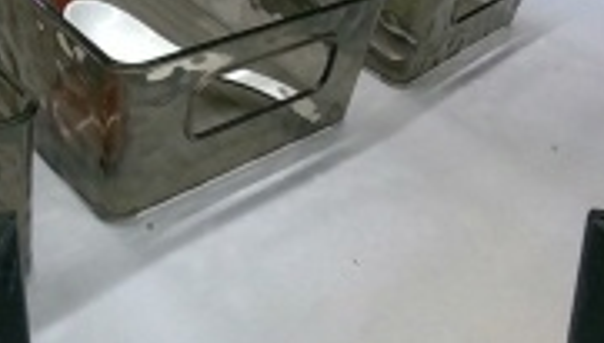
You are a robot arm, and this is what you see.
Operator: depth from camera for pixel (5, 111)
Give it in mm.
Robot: Roughly 231mm.
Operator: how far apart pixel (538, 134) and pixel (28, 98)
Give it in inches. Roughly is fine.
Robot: Roughly 12in in a straight line.
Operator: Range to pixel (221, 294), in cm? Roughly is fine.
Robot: Estimated at 28cm.
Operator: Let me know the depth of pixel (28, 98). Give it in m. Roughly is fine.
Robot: The camera is 0.22m from pixel (28, 98).
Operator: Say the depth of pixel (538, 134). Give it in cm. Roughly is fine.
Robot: I'd say 42cm.
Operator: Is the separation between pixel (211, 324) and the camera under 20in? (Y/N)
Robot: Y
